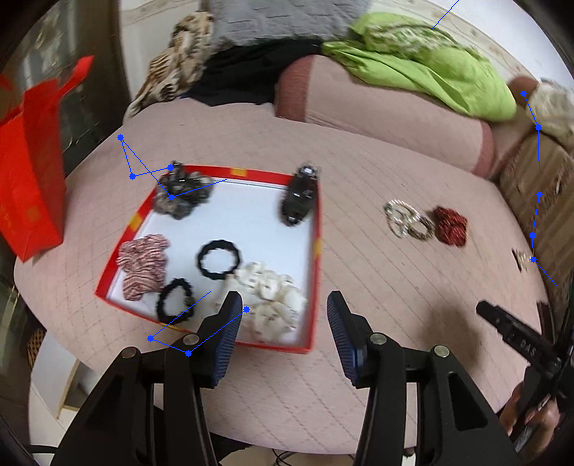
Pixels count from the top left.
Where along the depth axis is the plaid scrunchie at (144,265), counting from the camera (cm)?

Roughly 21.4 cm from the viewpoint.

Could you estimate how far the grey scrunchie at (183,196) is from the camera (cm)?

28.4 cm, roughly.

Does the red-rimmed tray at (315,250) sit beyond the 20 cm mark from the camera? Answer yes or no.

yes

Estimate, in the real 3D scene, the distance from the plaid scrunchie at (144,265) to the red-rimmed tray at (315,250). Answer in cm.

approx 20.7 cm

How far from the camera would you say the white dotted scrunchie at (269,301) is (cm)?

It's roughly 20.9 cm from the lens.

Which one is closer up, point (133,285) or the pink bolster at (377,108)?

point (133,285)

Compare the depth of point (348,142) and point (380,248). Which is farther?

It would be point (348,142).

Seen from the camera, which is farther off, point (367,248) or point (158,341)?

Point (367,248) lies farther out.

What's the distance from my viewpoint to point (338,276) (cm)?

Approximately 27.4 cm.

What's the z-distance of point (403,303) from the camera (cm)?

25.5 cm, roughly.

